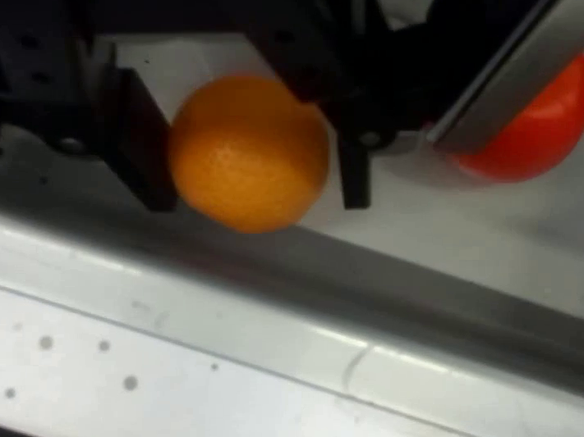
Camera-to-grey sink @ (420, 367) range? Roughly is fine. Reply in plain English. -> That's 116 millimeters.
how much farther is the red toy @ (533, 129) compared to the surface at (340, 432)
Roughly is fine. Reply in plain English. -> 34 millimeters more distance.
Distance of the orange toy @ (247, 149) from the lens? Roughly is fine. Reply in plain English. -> 151 millimeters from the camera.
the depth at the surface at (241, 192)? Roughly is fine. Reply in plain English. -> Around 153 millimeters.
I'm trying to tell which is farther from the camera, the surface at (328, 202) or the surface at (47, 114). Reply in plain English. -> That would be the surface at (328, 202).
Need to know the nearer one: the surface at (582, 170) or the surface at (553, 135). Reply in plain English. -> The surface at (553, 135) is nearer.
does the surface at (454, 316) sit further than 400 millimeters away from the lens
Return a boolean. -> false
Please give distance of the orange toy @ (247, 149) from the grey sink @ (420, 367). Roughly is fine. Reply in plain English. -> Looks like 68 millimeters.
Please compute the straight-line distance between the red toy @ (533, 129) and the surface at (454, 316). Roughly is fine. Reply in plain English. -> It comes to 62 millimeters.
